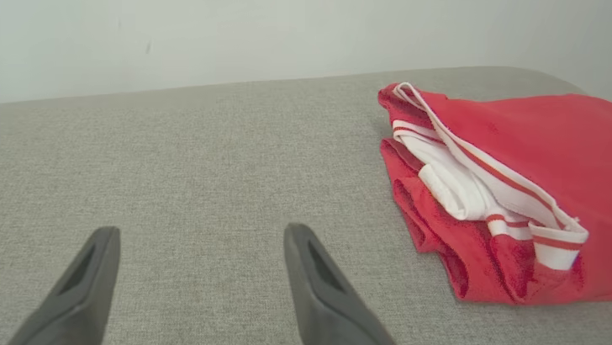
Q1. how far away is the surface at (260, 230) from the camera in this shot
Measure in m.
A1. 0.248 m

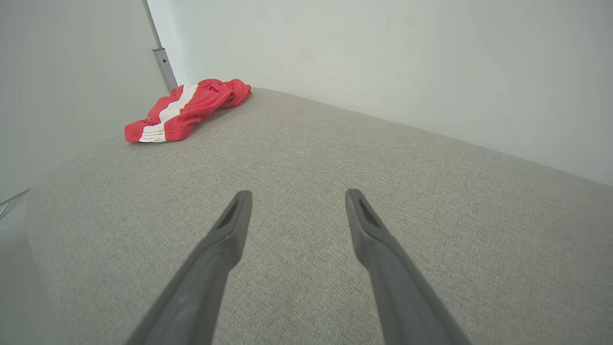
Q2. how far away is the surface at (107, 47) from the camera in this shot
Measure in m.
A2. 0.764 m

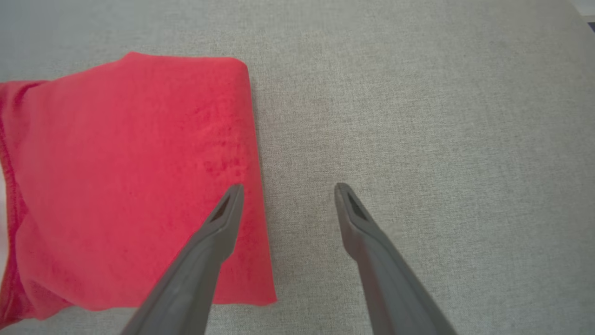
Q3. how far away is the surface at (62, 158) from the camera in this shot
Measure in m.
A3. 0.140 m

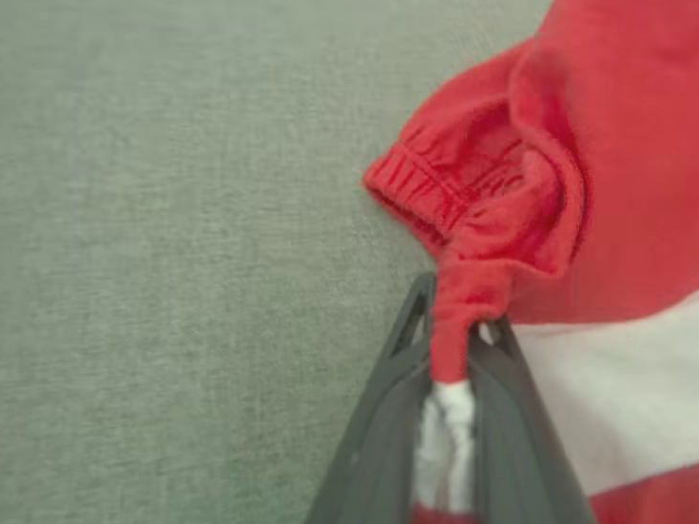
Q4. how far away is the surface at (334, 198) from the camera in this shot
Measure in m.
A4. 0.167 m

